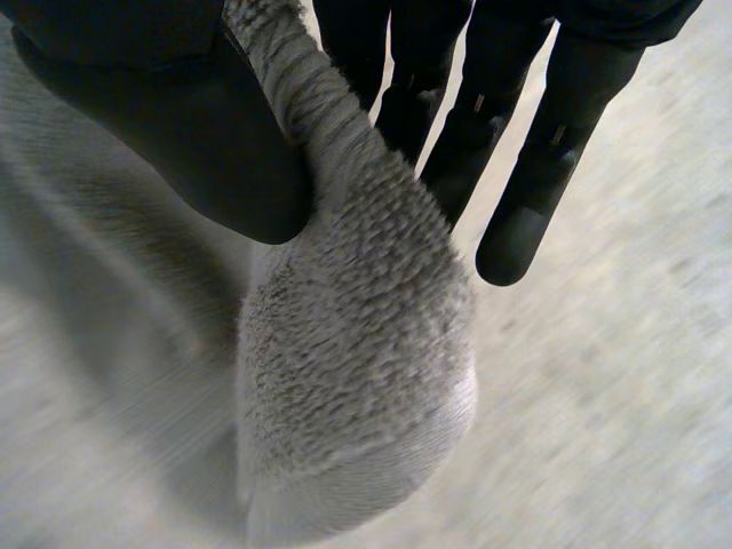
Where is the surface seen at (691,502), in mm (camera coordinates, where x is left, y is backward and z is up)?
(-418, -566, -294)

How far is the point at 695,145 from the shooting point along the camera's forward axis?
0.708 meters

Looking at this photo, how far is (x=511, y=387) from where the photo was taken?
576mm

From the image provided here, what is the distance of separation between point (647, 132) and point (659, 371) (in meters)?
0.371

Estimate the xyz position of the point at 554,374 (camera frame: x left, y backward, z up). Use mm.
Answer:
(-251, -587, -136)

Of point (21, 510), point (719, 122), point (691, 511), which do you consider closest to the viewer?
point (21, 510)

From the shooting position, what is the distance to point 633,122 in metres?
0.704

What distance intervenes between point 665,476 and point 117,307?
2.308 ft

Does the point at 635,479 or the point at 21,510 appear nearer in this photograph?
the point at 21,510

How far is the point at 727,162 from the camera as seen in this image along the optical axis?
70.7 cm

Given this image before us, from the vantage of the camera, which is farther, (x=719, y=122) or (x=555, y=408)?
(x=719, y=122)

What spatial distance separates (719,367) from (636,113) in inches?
15.71

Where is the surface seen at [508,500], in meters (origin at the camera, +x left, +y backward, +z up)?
(-0.176, -0.537, -0.276)

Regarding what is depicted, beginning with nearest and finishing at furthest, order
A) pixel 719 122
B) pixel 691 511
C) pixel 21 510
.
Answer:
pixel 21 510
pixel 691 511
pixel 719 122

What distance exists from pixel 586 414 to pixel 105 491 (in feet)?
1.858

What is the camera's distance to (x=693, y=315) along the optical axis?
634 millimetres

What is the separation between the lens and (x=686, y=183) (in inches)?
27.11

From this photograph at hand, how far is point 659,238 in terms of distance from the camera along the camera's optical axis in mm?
659

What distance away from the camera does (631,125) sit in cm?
70.3

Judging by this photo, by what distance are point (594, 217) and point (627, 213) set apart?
56 mm

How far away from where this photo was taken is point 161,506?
456 mm

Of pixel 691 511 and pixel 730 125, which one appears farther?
pixel 730 125

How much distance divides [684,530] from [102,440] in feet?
2.280
